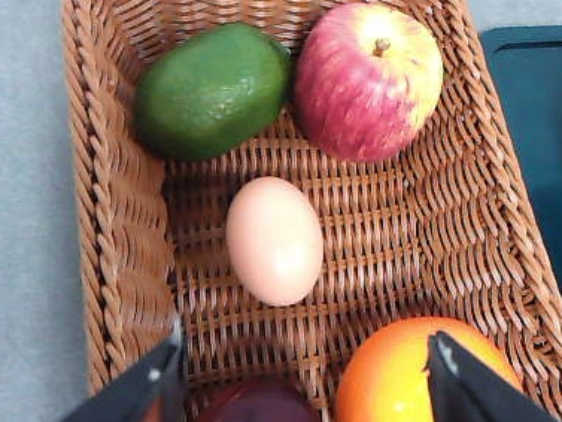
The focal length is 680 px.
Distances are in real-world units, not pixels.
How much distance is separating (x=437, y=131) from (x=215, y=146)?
0.12 meters

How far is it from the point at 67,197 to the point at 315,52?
0.464 ft

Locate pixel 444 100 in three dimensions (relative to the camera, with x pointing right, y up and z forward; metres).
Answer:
(0.085, 0.057, 0.344)

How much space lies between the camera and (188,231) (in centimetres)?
33.4

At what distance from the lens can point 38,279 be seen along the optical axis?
1.067ft

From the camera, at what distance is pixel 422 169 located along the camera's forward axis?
0.35m

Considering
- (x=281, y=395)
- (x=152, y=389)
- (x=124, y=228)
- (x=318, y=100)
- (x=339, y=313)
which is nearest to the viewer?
(x=152, y=389)

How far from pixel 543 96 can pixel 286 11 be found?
0.17 m

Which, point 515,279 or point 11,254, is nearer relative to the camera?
point 515,279

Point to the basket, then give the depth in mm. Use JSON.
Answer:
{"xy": [111, 193], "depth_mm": 284}

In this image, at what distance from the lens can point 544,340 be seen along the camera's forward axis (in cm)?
29.4

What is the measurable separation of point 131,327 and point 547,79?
294 mm

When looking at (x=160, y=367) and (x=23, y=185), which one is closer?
(x=160, y=367)

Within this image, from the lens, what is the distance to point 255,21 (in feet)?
1.18

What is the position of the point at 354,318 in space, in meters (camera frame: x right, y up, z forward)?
(0.036, -0.053, 0.332)

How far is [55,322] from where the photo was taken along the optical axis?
320mm

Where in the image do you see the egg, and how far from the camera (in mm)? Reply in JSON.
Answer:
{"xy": [275, 237], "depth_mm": 297}

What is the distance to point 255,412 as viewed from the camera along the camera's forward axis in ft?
0.83

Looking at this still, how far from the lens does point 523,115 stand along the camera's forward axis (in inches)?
15.75
